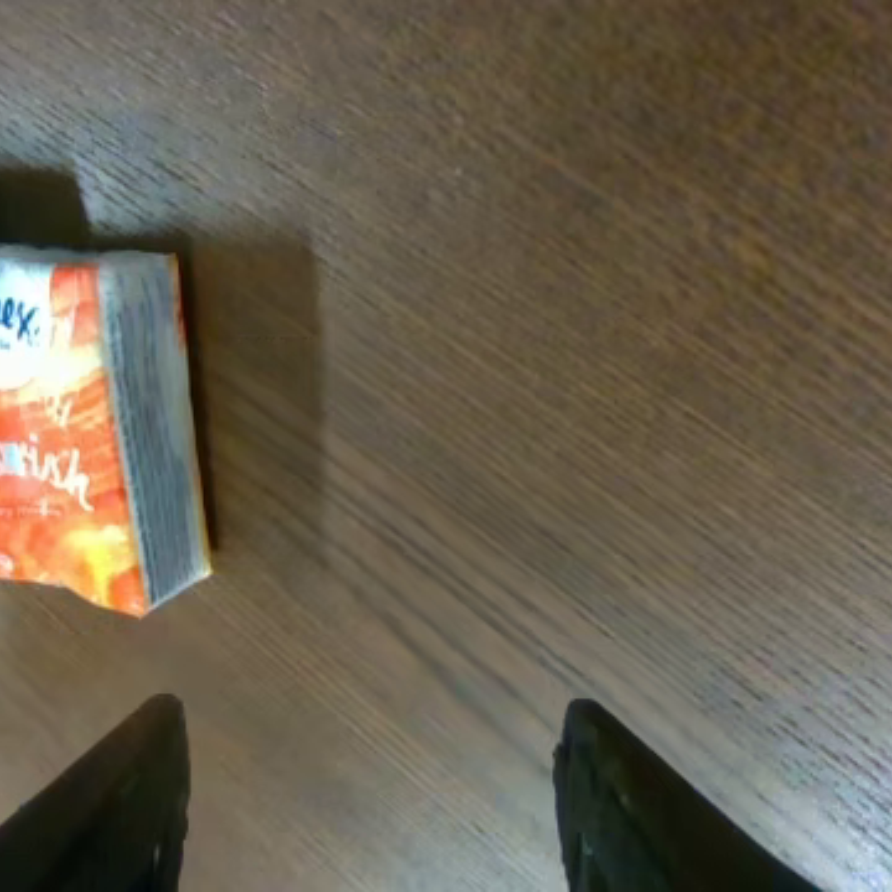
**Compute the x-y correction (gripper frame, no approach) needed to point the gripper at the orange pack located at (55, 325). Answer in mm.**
left 61mm; up 28mm

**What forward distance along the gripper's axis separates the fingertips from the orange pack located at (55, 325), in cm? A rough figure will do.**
8cm

